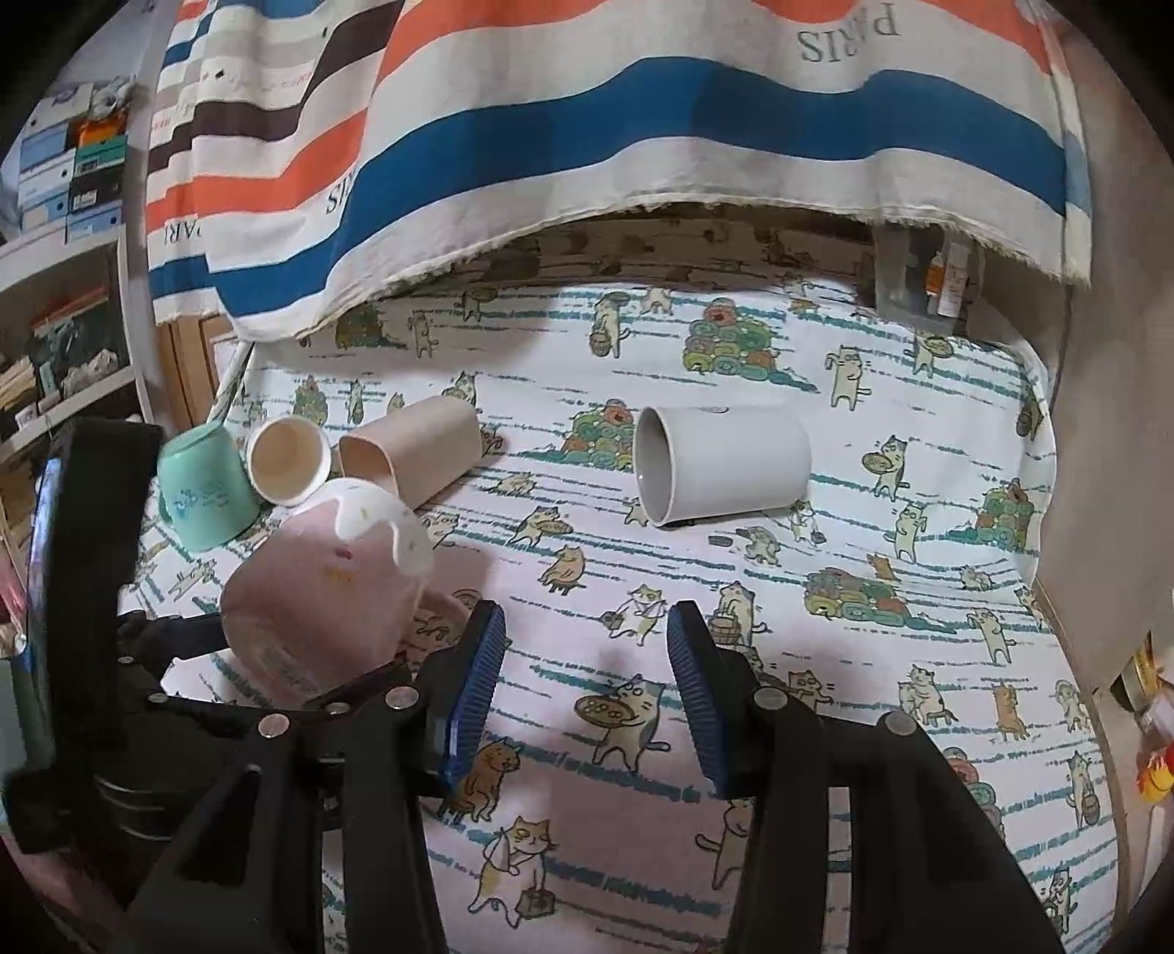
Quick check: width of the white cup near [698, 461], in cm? 7.0 centimeters
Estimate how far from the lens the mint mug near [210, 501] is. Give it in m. 0.269 meters
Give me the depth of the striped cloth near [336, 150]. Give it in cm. 31.5 centimeters
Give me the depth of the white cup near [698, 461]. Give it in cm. 26.5 centimeters
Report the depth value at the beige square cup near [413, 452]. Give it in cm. 30.3 centimeters
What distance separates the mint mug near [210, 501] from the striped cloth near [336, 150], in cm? 37.4 centimeters
